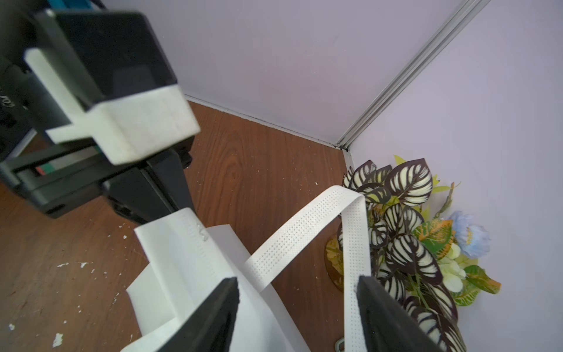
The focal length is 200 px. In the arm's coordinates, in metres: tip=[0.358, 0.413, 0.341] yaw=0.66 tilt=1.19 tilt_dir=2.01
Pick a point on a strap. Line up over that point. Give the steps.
Strap: at (337, 201)
Going straight down, the gripper lands at: (253, 305)
Gap right in the picture ≈ 0.065 m
Gap up in the picture ≈ 0.082 m
Picture right, in the arm's axes = (cos(yaw), sin(yaw)) = (cos(0.66), sin(0.66)) = (0.790, 0.613)
Picture up, in the arm's axes = (-sin(yaw), cos(yaw)) = (-0.613, 0.790)
Move = gap right · picture right + gap up · picture up = 0.065 · (0.790, 0.613) + 0.082 · (-0.613, 0.790) = (0.001, 0.105) m
Goal = tip + move = (0.358, 0.413) + (0.001, 0.105) = (0.359, 0.518) m
Distance to move = √(0.001² + 0.105²) = 0.105 m
Lined up already (within 0.02 m)? 0.105 ≥ 0.02, so no
